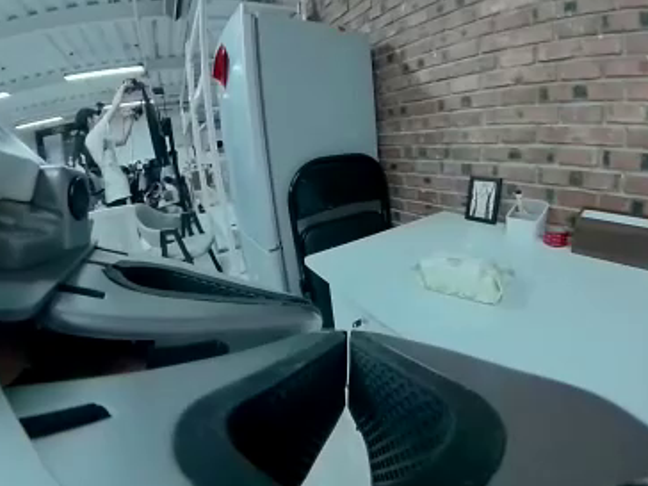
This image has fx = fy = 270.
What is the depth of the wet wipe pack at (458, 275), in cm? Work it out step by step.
Physical size ≈ 15.7 cm
Opposite edges: (416, 267), (502, 285)
Apparent size = √((502 − 416)² + (285 − 267)²) = 88 px
Distance from the camera = focal length × physical size ÷ apparent size = 270 × 15.7 ÷ 88 = 48.2 cm
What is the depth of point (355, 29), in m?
1.19
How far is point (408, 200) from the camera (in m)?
1.16
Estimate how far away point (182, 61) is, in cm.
354.0
